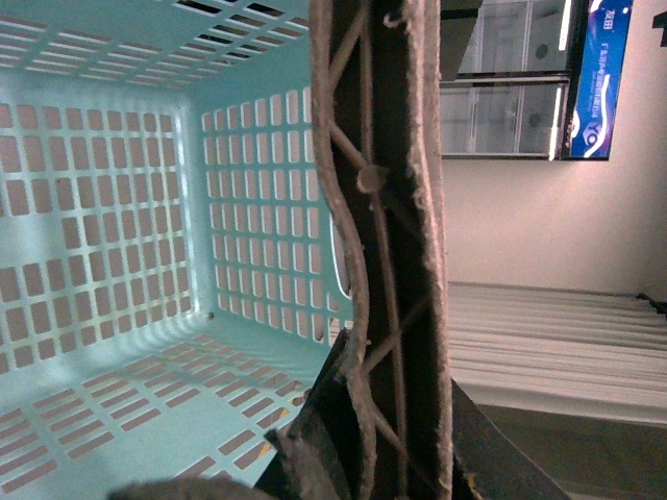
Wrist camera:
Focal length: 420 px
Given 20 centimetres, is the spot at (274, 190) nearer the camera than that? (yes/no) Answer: No
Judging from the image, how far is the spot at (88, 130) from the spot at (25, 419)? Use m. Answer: 0.199 metres
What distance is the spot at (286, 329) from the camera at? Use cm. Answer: 34.9 centimetres
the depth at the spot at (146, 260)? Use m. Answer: 0.344 metres
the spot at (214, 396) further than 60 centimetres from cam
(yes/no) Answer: No
